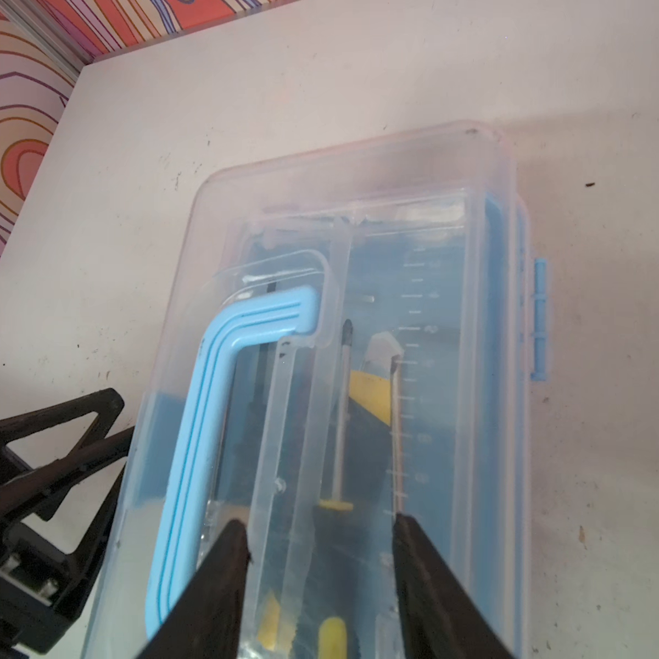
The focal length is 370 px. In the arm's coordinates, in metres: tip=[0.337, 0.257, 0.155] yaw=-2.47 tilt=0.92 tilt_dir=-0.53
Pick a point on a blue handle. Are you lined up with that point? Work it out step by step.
Blue handle: pixel (256, 321)
Going straight down, the gripper lands at: (412, 505)
Offset right in the picture ~ -0.031 m
Offset up in the picture ~ 0.067 m
Picture right, in the arm's axes = (cos(yaw), sin(yaw)) = (cos(-2.47), sin(-2.47)) = (-0.783, -0.622)
Picture up, in the arm's axes = (-sin(yaw), cos(yaw)) = (0.622, -0.783)
Move = offset right * picture right + offset up * picture up = -0.031 * (-0.783, -0.622) + 0.067 * (0.622, -0.783) = (0.066, -0.033) m
Target = tip + move = (0.337, 0.257) + (0.066, -0.033) = (0.403, 0.224) m
Distance to move = sqrt(0.066**2 + (-0.033)**2) = 0.074 m
Lined up (within 0.02 m)? 0.074 >= 0.02, so no
